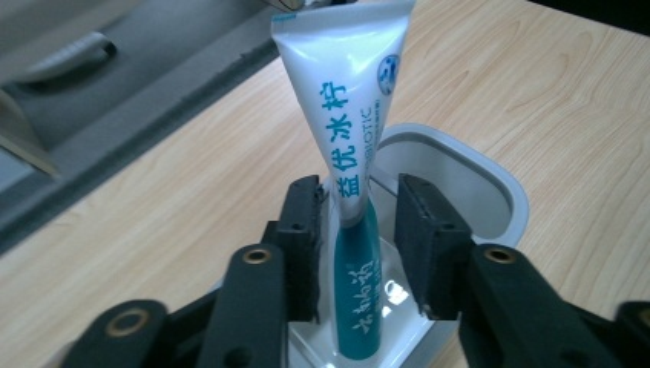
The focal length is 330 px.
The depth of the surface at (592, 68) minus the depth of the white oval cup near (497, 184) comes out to 16.7 centimeters.
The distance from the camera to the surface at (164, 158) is 33.0 centimeters.
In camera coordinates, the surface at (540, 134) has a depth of 28.1 centimeters.
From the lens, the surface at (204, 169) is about 31.4 centimeters away.
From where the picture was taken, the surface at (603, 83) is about 29.9 centimeters away.
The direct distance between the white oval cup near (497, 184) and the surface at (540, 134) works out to 18.1 centimeters.
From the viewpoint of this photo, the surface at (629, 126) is 27.2 centimeters away.
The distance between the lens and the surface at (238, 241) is 26.9 centimeters.
